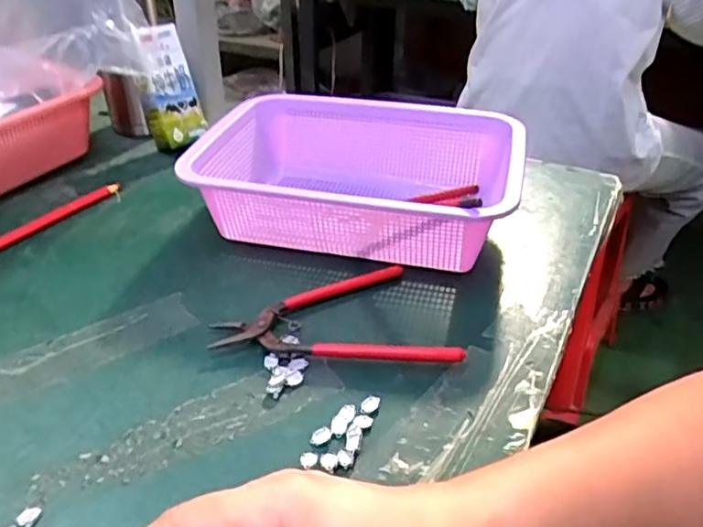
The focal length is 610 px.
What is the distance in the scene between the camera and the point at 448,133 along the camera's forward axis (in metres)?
0.57

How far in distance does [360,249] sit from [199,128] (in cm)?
27.0

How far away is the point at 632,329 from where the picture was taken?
1526mm

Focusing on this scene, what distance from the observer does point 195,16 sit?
59.5 cm

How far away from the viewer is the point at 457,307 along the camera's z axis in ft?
1.48

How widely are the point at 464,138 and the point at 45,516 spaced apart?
1.438ft

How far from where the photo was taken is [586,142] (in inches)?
40.18

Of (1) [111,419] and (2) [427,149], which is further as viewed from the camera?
(2) [427,149]

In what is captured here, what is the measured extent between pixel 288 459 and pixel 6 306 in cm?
26.2

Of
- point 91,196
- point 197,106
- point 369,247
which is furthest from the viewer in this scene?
point 197,106

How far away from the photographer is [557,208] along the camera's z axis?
1.889 feet

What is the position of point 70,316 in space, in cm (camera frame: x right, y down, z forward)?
(-20.3, 3.8, 44.2)

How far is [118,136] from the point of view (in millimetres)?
688

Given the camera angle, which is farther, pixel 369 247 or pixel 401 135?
pixel 401 135

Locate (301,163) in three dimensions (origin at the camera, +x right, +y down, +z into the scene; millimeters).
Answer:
(-49, -99, 605)

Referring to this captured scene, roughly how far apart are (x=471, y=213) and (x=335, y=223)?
10.2 cm

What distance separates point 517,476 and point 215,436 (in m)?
0.18

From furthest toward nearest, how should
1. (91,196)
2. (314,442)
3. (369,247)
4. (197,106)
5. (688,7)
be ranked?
(688,7)
(197,106)
(91,196)
(369,247)
(314,442)

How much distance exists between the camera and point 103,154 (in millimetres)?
658

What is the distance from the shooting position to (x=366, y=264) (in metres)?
0.49

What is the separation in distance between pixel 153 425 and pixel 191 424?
23 mm

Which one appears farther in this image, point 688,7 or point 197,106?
point 688,7

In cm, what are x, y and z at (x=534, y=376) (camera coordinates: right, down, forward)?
(11.7, 7.2, 39.2)
